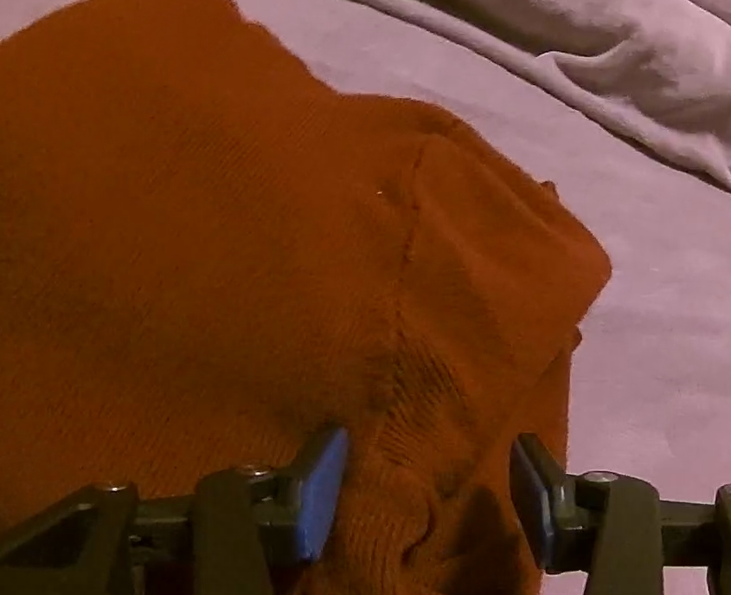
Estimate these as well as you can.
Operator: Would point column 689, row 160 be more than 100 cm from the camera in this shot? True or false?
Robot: False
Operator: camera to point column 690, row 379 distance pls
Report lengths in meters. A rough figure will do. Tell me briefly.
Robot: The estimated depth of point column 690, row 379 from the camera is 0.26 m.
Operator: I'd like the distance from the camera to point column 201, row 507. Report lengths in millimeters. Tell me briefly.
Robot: The distance between the lens and point column 201, row 507 is 87 mm.
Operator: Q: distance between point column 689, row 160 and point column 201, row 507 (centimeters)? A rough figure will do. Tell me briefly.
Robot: The 3D distance between point column 689, row 160 and point column 201, row 507 comes to 49 cm.
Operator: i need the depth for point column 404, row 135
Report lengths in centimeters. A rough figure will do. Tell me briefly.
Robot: Measured from the camera, point column 404, row 135 is 24 cm away.
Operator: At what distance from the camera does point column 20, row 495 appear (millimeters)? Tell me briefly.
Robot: Point column 20, row 495 has a depth from the camera of 109 mm.
